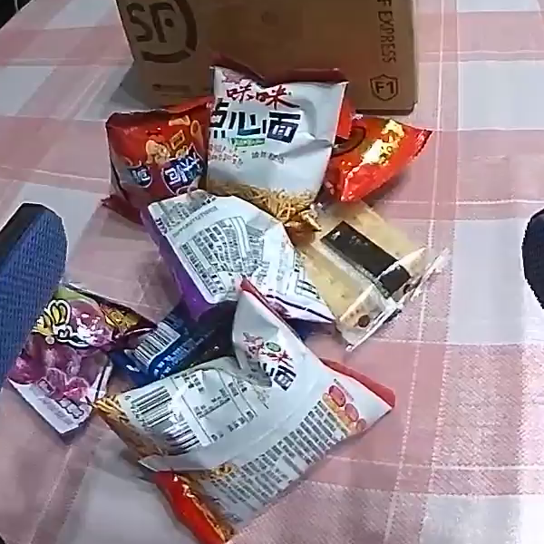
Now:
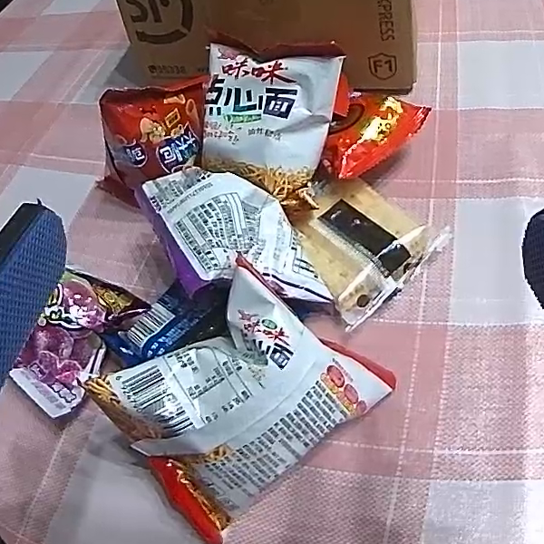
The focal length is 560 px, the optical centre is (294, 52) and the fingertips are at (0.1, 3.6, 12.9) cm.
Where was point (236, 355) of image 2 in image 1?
[240, 376]
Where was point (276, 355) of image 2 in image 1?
[280, 377]
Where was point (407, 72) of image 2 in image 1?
[408, 94]
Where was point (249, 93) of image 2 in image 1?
[253, 117]
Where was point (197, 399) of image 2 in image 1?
[203, 418]
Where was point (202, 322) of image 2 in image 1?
[207, 341]
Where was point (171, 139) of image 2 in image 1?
[176, 160]
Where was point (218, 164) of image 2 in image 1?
[222, 186]
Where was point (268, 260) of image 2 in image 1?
[272, 282]
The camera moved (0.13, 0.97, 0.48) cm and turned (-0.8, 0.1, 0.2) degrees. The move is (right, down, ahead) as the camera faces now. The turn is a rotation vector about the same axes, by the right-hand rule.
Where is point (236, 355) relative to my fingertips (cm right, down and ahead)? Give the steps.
In image 1: (240, 376)
Lens distortion: too large to triangulate
Estimated depth ≈ 19.6 cm
Right of the camera ≈ -2.3 cm
Down from the camera ≈ 11.9 cm
From the fingertips = (right, down, depth) - fingertips = (-2.3, 11.9, 19.6) - (0.1, 3.6, 12.9) = (-2.4, 8.3, 6.7) cm
Is that point where the fingertips would close? no
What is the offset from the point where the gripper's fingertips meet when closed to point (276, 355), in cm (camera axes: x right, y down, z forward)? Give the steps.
In image 1: (280, 377)
Lens distortion: too large to triangulate
Estimated depth ≈ 18.4 cm
Right of the camera ≈ -0.6 cm
Down from the camera ≈ 11.2 cm
From the fingertips = (right, down, depth) - fingertips = (-0.6, 11.2, 18.4) - (0.1, 3.6, 12.9) = (-0.7, 7.6, 5.5) cm
Is that point where the fingertips would close? no
